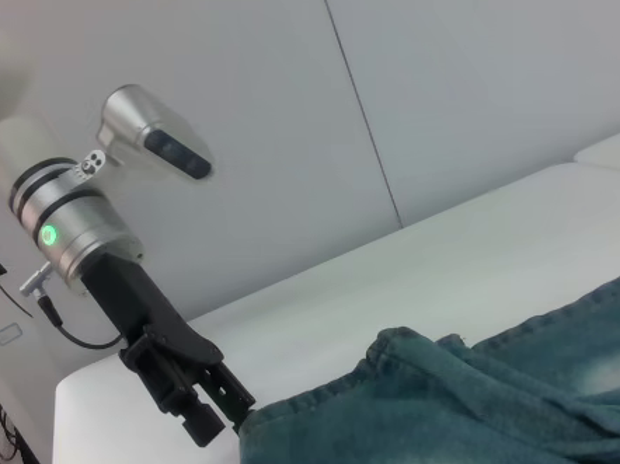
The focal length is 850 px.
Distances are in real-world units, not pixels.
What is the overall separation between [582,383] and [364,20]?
0.48m

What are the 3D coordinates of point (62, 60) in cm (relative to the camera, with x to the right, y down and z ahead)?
(-22.8, -15.8, 79.6)

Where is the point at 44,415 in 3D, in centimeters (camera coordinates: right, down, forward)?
(-55.0, 38.1, 176.2)

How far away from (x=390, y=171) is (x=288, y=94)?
138 mm

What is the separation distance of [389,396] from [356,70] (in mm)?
424

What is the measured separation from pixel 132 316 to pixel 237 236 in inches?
13.55

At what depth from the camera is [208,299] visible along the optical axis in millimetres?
885

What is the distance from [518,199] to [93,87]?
432 mm

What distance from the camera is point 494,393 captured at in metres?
0.48

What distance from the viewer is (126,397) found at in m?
0.74

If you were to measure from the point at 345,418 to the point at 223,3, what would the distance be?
0.45m

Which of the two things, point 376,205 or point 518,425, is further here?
point 376,205

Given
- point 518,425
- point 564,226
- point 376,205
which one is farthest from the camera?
point 376,205

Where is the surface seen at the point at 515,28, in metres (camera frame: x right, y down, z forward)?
(0.213, -0.211, 0.891)

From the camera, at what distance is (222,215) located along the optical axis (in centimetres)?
87.0

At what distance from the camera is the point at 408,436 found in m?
0.49

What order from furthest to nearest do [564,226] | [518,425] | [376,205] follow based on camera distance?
1. [376,205]
2. [564,226]
3. [518,425]

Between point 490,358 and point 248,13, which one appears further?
point 248,13

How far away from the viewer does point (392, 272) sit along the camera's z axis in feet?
2.61

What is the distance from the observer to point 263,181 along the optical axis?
0.87 metres

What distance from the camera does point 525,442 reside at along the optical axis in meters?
0.44

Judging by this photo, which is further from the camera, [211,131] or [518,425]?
[211,131]

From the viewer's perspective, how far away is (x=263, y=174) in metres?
0.87
